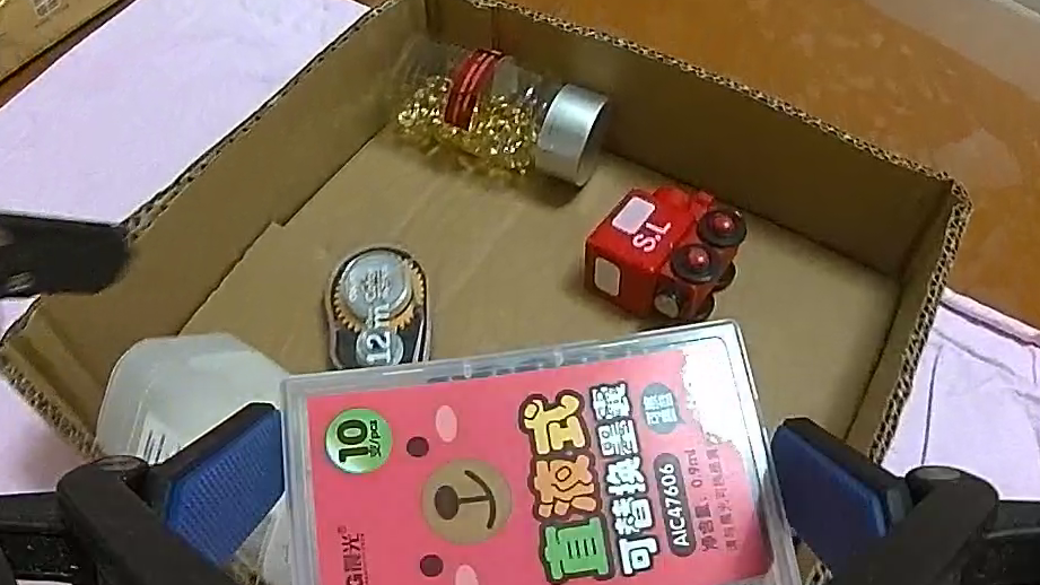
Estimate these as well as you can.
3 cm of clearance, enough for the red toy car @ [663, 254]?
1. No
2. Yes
1
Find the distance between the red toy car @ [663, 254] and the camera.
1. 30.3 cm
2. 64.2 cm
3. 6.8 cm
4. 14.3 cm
1
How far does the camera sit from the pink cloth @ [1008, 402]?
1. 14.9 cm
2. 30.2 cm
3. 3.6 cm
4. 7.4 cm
2
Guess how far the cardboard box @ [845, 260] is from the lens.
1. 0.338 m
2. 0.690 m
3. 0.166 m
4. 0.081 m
1
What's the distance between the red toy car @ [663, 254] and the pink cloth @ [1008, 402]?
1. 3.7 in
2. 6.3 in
2
